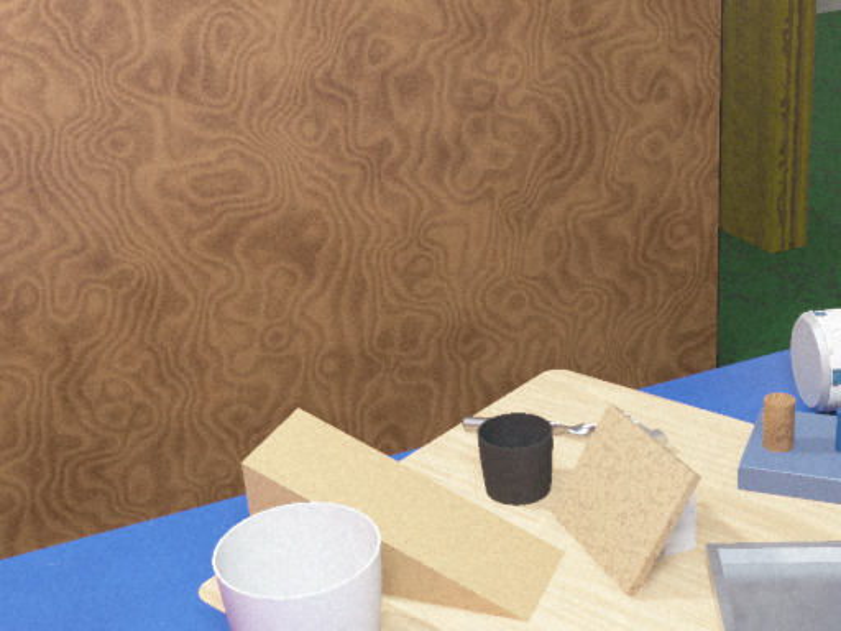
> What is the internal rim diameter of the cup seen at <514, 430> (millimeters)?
48 mm.
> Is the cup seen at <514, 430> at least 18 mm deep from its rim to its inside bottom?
Yes.
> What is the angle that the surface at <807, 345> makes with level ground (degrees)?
90°.
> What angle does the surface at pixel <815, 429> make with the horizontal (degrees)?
0°.
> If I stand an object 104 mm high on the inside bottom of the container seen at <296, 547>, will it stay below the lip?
No.
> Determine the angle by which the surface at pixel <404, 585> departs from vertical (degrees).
0°.
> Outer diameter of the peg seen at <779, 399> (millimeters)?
20 mm.
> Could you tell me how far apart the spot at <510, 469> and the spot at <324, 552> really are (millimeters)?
146 mm.
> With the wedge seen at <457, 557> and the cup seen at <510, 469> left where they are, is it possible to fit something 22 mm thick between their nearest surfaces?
Yes.
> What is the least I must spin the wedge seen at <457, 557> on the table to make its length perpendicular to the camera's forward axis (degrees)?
23°.
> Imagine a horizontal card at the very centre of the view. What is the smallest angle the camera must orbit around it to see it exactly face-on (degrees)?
67°.
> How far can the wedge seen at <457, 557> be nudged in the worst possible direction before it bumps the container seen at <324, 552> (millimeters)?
10 mm.
